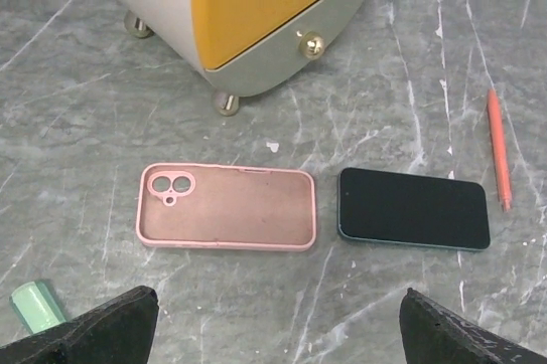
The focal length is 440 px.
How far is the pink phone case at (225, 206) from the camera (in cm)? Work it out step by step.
Actual size ≈ 15.6 cm
Opposite edges: (138, 204), (316, 209)
Apparent size = √((316 − 138)² + (209 − 204)²) = 178 px
Depth = focal length × actual size ÷ apparent size = 440 × 15.6 ÷ 178 = 38.6 cm
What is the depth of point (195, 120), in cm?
41.4
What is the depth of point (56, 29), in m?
0.427
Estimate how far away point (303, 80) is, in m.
0.446
